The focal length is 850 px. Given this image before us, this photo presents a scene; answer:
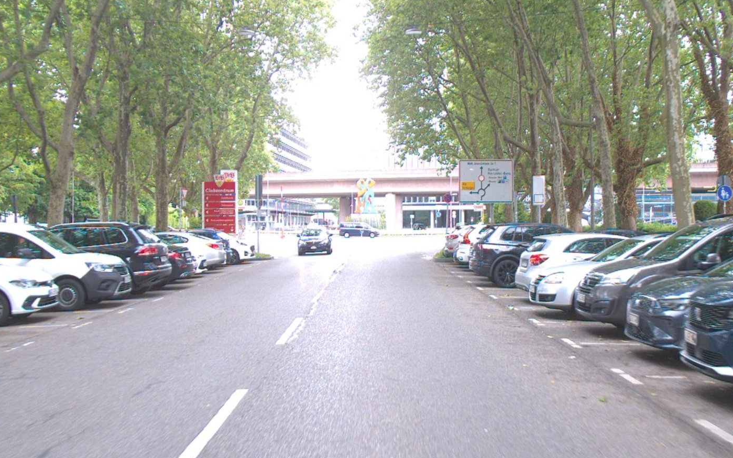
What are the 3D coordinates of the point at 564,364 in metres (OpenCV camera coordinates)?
(2.27, 1.48, 9.63)

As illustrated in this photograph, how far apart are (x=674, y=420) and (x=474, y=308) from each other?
9164 millimetres

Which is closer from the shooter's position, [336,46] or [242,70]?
[242,70]

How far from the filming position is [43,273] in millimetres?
15600

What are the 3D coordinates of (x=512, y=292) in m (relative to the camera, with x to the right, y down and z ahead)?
(3.48, 1.43, 20.13)

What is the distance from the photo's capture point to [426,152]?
5472cm

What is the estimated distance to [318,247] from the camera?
46083 millimetres

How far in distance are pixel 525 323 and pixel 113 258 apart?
8.99 meters

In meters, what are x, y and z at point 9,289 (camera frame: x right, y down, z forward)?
(-6.03, 0.97, 14.59)

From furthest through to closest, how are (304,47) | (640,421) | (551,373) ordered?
(304,47) > (551,373) > (640,421)

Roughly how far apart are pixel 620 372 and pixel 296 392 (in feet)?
11.8

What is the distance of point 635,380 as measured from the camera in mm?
8568

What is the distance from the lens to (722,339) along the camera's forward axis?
23.8 feet

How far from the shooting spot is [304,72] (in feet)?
180

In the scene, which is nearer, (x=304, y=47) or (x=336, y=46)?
(x=304, y=47)

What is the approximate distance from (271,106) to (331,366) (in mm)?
47397

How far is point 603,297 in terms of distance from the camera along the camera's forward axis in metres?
12.0

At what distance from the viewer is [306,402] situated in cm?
749

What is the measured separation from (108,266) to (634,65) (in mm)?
43172

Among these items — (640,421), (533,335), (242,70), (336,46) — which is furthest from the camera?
(336,46)

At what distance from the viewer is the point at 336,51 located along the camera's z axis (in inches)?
2156

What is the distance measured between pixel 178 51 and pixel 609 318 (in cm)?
2499

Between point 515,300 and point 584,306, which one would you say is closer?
point 584,306
